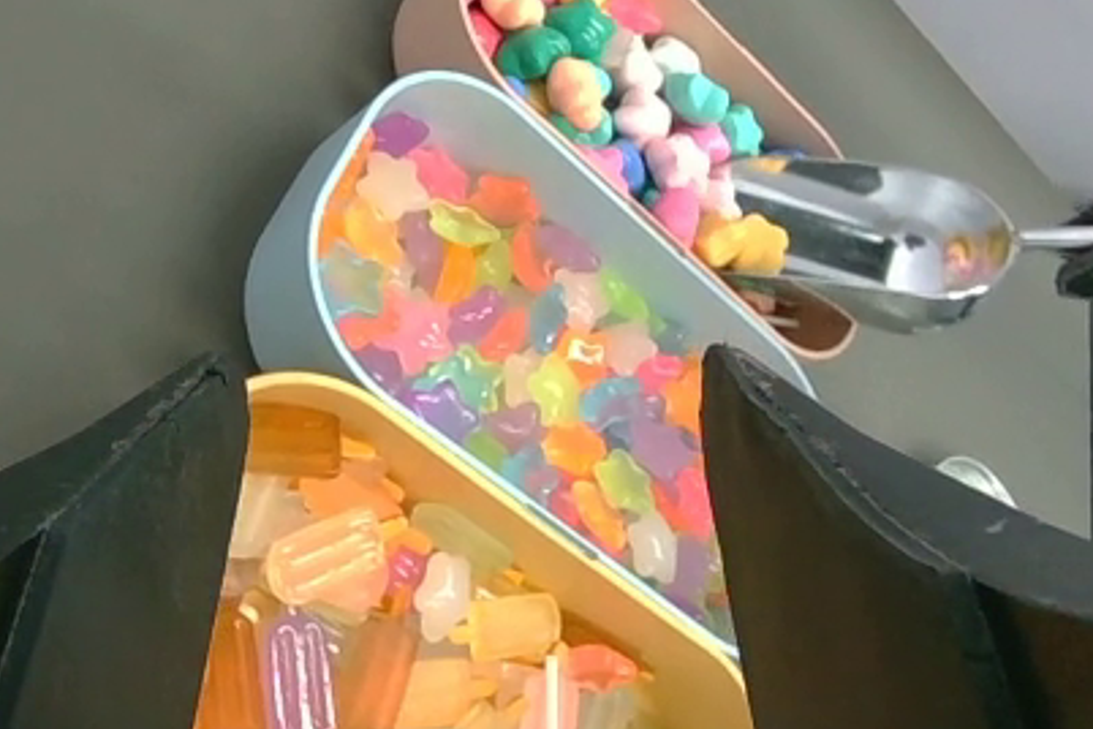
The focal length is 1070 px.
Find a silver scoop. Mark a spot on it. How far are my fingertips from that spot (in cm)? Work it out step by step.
Where the fingertips would meet: at (469, 375), depth ~ 14.9 cm
Silver scoop: at (904, 248), depth ~ 34.1 cm
Ahead = object depth - fingertip depth = 34.1 - 14.9 = 19.2 cm
Right of the fingertips ~ 14.1 cm
Down from the fingertips ~ -1.6 cm
Total distance = sqrt(ahead**2 + right**2 + down**2) = sqrt(19.2**2 + 14.1**2 + (-1.6)**2) = 23.9 cm
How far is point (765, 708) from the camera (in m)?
0.12
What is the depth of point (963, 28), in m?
0.63
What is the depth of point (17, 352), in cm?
23.5
